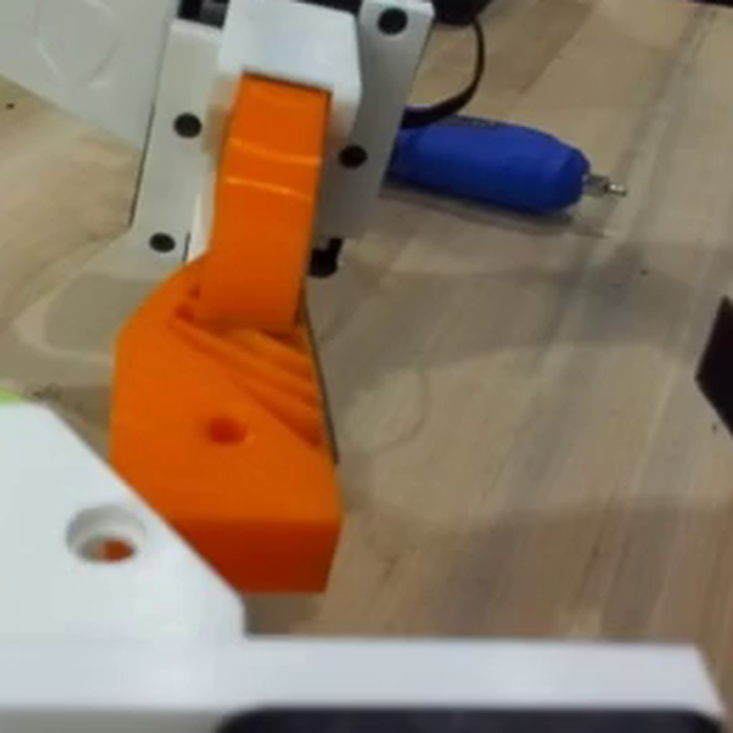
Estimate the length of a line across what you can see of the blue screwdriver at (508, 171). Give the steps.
True size ≈ 4.4 cm
Opposite edges: (499, 207), (519, 128)
Size in the image = √((519 − 499)² + (207 − 128)²) = 81 px
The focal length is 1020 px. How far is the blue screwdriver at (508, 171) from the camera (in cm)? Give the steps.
Depth = focal length × true size / size in the image = 1020 × 4.4 / 81 = 55.4 cm
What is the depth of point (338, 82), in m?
0.23
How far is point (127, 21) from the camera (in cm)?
30.4
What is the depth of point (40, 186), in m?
0.58
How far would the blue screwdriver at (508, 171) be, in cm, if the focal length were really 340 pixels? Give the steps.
Depth = focal length × true size / size in the image = 340 × 4.4 / 81 = 18.5 cm
